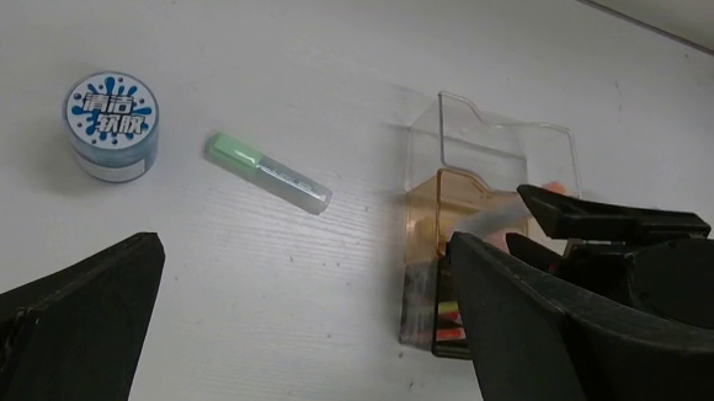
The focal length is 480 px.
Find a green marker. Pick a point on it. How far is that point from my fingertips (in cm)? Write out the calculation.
Where the fingertips would meet: pixel (304, 242), depth ≈ 14.9 cm
Green marker: pixel (234, 155), depth ≈ 41.2 cm
Ahead = object depth - fingertip depth = 41.2 - 14.9 = 26.3 cm
Right of the fingertips ≈ -7.0 cm
Down from the fingertips ≈ -4.6 cm
Straight-line distance = √(ahead² + right² + down²) = √(26.3² + (-7.0)² + (-4.6)²) = 27.6 cm
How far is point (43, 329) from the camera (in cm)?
8.8
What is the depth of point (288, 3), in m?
0.495
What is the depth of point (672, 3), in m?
0.674
